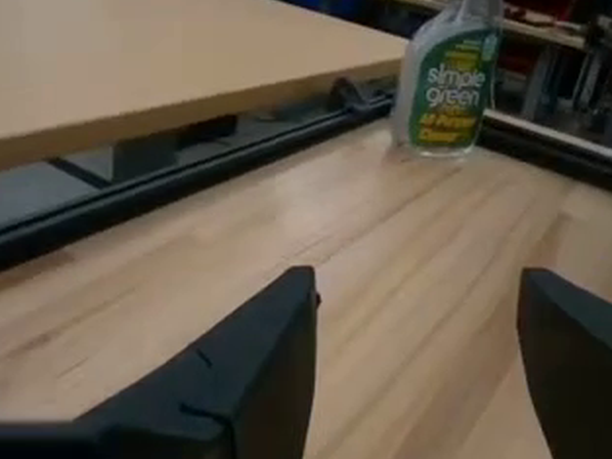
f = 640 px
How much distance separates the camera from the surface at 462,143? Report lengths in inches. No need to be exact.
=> 28 inches.
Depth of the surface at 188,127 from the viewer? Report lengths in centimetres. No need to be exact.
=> 65 centimetres.
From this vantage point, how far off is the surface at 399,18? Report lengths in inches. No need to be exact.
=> 136 inches.
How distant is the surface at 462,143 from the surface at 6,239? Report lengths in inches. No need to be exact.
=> 19 inches.
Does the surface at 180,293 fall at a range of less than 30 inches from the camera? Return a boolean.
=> True
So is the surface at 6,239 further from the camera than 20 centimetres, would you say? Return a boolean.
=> True
